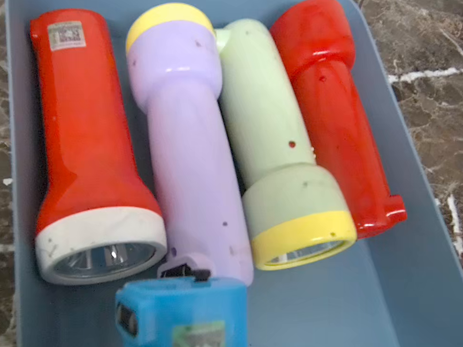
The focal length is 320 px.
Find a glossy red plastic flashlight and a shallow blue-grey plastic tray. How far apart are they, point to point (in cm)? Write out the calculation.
Glossy red plastic flashlight: at (312, 35), depth ≈ 17.0 cm
Shallow blue-grey plastic tray: at (367, 332), depth ≈ 17.1 cm
Gap in the image plane ≈ 15.1 cm
Depth gap = 17.1 − 17.0 = 0.1 cm
Total distance = √(gap in the image plane² + depth gap²) = √(15.1² + 0.1²) = 15.1 cm
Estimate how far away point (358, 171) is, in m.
0.157
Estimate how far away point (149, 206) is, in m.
0.116
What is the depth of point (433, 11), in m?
0.281
